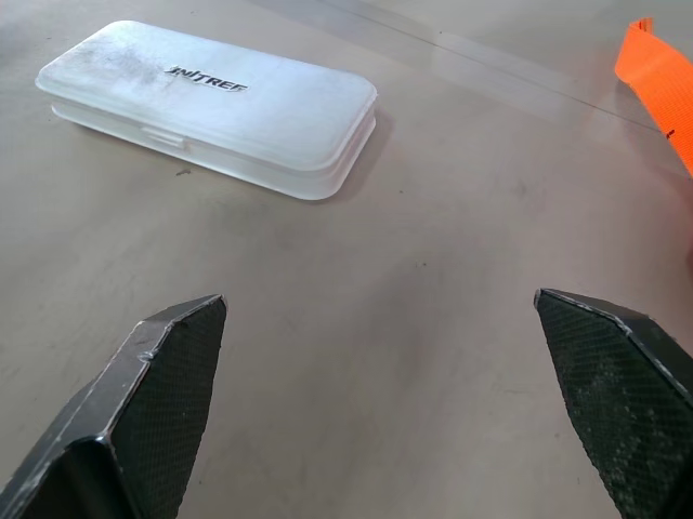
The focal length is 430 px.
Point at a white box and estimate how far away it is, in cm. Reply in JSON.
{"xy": [285, 124], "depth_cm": 19.0}
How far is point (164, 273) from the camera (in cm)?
16.9
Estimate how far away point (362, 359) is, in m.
0.148
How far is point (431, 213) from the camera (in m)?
0.191
